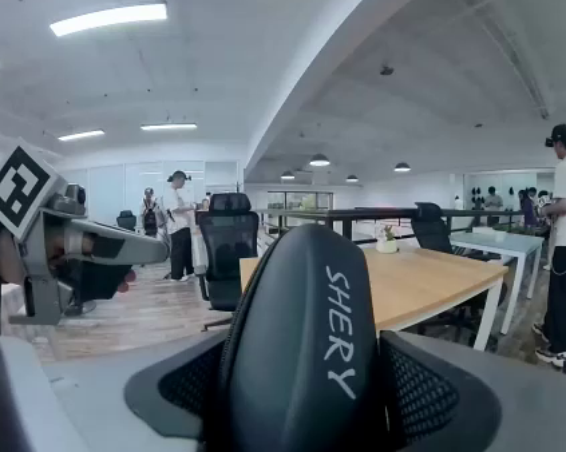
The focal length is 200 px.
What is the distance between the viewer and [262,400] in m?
0.064

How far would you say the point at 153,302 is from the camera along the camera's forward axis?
220.9 centimetres

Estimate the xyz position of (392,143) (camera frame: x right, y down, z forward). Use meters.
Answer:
(3.496, -2.730, 5.694)

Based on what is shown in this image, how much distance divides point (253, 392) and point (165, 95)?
5.539 m

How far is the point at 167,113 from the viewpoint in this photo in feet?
14.801

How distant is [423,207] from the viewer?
1.397 meters

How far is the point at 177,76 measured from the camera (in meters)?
3.283

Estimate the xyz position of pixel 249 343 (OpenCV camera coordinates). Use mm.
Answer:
(-15, 50, 79)

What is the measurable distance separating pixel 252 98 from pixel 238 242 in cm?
391.4

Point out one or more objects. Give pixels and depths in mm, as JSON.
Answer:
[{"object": "case", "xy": [304, 391], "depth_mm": 62}]

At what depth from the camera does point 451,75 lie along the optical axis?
2.442m

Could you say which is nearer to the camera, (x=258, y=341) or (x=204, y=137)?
(x=258, y=341)

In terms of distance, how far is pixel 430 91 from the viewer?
311.9cm

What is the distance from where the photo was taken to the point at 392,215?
1.506m

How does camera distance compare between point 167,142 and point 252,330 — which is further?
point 167,142

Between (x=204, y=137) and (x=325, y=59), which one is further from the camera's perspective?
(x=204, y=137)

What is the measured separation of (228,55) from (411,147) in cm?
556.6

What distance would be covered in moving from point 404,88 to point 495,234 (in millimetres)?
3542
